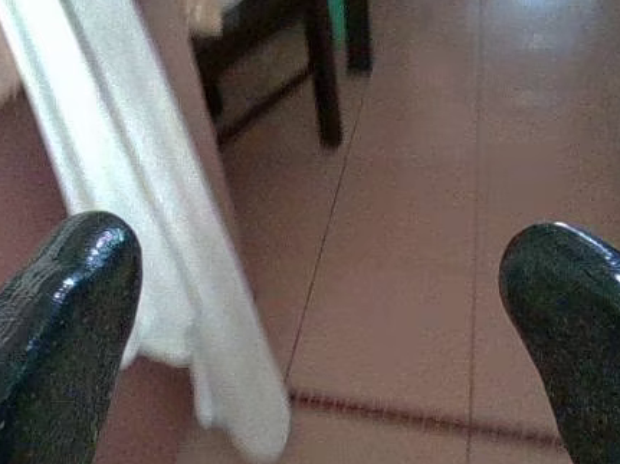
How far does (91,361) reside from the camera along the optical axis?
0.079 metres

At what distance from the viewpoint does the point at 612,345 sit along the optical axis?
7.5 centimetres

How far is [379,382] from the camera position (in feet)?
2.827

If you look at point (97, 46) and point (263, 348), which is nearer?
point (97, 46)

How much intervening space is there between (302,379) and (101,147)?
558 millimetres

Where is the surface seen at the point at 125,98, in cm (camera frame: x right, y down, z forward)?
(-13.2, -9.6, 41.2)

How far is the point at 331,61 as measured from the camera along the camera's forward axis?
3.509ft

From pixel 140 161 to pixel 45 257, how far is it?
379mm

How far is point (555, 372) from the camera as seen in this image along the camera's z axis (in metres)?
0.089

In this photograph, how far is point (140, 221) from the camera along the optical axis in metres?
0.462

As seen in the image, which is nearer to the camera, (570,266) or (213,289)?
(570,266)

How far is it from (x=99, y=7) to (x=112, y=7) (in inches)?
0.41

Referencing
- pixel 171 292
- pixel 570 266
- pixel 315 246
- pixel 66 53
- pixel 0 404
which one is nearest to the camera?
pixel 0 404

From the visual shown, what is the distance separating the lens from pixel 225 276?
1.862 ft

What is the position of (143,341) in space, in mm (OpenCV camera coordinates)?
(-161, 105, 564)

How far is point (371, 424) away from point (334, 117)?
0.591 meters

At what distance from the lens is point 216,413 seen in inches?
27.70

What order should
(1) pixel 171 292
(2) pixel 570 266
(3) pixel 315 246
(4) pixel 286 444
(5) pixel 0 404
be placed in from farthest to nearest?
(3) pixel 315 246
(4) pixel 286 444
(1) pixel 171 292
(2) pixel 570 266
(5) pixel 0 404

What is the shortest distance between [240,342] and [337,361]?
30.1 centimetres

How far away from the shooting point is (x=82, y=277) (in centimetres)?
7.6

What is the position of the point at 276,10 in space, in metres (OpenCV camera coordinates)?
(-0.051, -0.341, 0.892)

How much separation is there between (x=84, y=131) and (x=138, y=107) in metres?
0.046

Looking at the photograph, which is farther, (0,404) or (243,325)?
(243,325)
